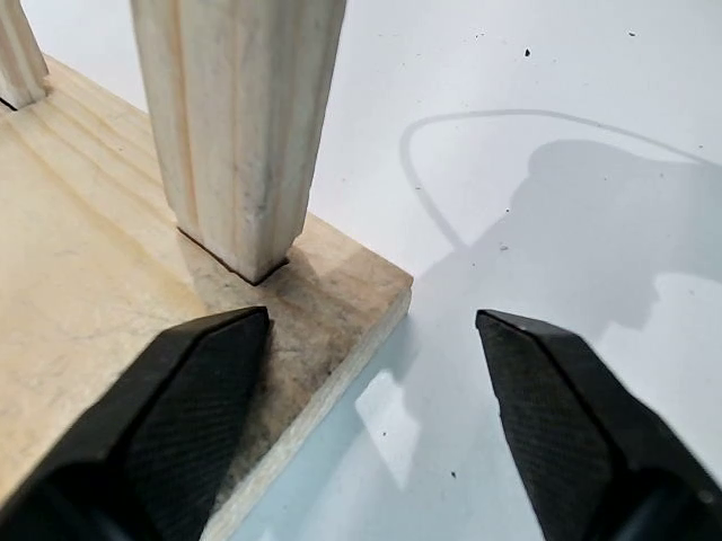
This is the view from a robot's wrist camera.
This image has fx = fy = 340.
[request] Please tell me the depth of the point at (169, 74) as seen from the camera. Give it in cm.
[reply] 7.2 centimetres
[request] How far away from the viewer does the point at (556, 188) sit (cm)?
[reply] 16.2 centimetres
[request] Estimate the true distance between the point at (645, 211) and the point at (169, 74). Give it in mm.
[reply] 188 millimetres
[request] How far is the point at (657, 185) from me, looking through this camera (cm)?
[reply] 16.5 centimetres
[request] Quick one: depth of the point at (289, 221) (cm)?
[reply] 9.4 centimetres
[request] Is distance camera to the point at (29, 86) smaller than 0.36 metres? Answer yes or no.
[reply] yes
